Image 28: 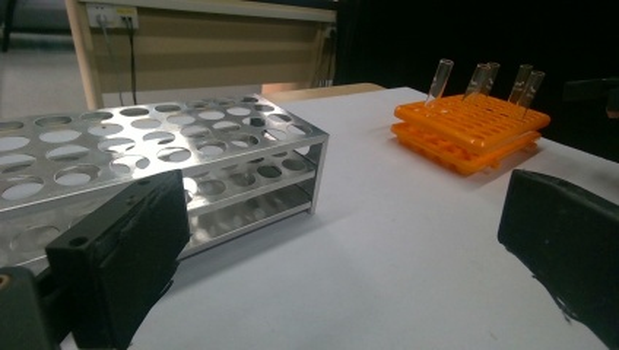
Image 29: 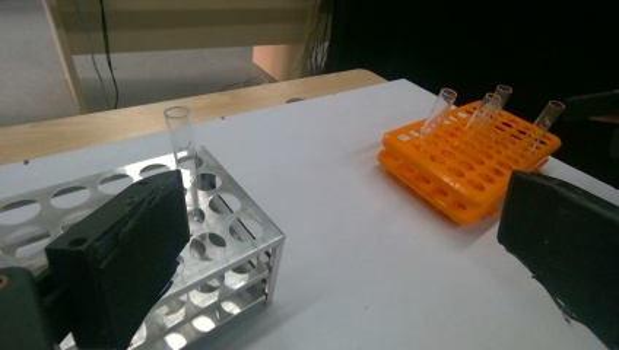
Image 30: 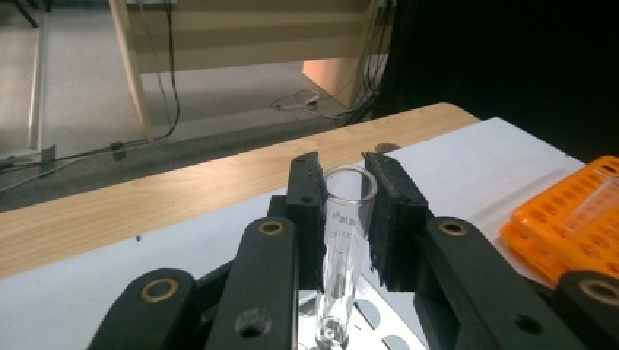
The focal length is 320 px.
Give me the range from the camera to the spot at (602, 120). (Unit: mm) about 905 mm
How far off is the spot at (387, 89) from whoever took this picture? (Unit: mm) about 1473 mm
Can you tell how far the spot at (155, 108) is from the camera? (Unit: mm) about 1731 mm
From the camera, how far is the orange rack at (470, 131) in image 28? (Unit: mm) about 370 mm
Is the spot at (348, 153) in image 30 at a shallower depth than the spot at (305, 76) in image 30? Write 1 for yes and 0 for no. 1
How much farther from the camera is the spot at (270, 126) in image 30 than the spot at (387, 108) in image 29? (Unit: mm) 1225 mm
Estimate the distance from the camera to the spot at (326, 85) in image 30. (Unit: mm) about 2097 mm
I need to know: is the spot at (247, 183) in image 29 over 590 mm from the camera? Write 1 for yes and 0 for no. 0
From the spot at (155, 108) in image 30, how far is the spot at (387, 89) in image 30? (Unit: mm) about 1236 mm
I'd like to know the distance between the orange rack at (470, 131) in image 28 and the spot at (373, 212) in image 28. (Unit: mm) about 177 mm
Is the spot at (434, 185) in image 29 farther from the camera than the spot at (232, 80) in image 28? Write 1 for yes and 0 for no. 0
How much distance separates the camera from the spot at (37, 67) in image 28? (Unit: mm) about 2524 mm
